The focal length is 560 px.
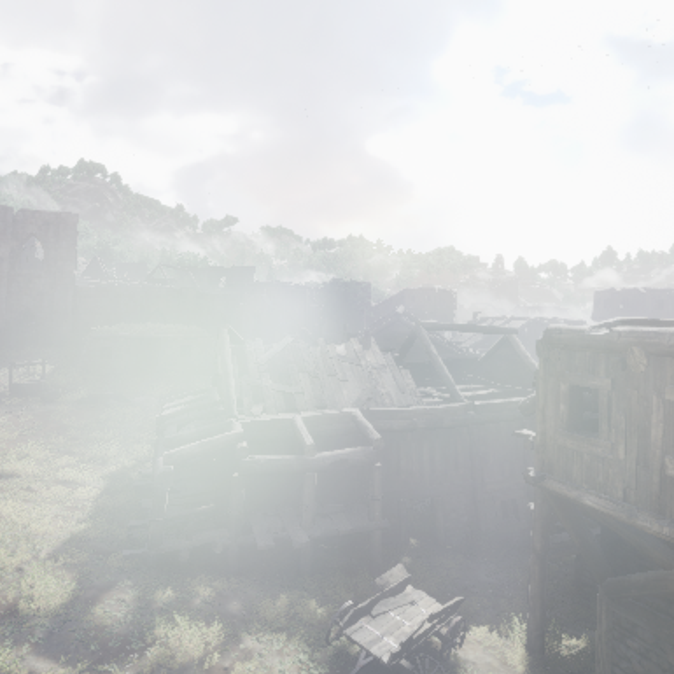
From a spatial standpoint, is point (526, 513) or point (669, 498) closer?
point (669, 498)

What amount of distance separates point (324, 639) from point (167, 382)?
2772cm

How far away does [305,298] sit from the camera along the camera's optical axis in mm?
79592

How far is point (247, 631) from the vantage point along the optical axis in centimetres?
1478

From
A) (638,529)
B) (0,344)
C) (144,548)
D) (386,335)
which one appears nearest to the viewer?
(638,529)

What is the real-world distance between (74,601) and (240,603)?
13.8 ft

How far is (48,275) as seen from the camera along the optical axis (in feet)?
149

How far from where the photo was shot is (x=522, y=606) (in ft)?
60.5

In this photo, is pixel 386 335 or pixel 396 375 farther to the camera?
pixel 386 335

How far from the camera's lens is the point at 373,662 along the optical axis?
14.3 meters

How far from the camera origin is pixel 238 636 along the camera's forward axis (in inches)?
572

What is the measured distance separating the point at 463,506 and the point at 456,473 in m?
1.27

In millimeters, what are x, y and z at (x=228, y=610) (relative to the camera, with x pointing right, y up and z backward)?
(-2823, -7000, -15586)

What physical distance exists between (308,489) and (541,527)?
281 inches

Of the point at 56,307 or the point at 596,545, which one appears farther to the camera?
the point at 56,307

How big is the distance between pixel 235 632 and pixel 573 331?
10.8 metres

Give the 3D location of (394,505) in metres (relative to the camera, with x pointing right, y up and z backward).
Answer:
(2.16, -6.12, -21.77)

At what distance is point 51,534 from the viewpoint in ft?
59.9

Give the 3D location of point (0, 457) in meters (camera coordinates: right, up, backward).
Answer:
(-14.83, -5.17, -25.62)

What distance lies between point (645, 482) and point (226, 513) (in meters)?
12.4

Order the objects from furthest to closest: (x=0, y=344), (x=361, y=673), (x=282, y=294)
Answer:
1. (x=282, y=294)
2. (x=0, y=344)
3. (x=361, y=673)

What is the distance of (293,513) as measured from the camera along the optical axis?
779 inches

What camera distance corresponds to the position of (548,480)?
1160cm
